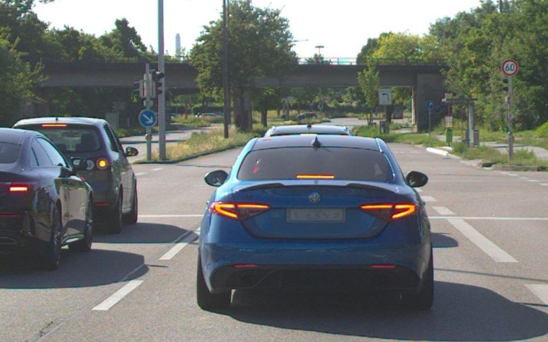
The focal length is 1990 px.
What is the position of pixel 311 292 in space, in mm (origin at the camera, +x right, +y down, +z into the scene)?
(292, 946, 15604)

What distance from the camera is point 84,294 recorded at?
56.8 ft

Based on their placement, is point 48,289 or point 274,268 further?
point 48,289

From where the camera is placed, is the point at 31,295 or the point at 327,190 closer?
the point at 327,190

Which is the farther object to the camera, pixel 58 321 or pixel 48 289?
pixel 48 289

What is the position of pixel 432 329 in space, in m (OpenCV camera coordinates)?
(1.17, 1.17, 14.72)

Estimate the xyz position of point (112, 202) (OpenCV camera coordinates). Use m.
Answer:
(-2.11, 0.41, 26.18)

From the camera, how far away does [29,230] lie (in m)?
19.6

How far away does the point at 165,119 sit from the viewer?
71.3 m

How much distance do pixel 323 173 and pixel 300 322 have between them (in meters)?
1.24

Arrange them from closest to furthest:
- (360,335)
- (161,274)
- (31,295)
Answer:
(360,335) → (31,295) → (161,274)

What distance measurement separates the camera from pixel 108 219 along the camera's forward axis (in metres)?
23.3

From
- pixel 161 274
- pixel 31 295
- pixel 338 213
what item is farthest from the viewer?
pixel 161 274

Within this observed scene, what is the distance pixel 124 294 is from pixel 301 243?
8.63ft

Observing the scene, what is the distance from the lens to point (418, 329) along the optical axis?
1475 centimetres

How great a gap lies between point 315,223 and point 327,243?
18 centimetres

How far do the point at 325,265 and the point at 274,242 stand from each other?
16.9 inches

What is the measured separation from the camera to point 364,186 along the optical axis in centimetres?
1533

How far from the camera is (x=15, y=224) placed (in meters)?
19.5

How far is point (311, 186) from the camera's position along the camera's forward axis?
15.4m

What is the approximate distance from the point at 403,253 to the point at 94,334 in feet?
8.21

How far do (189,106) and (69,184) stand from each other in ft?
171

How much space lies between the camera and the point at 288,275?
15.2 metres
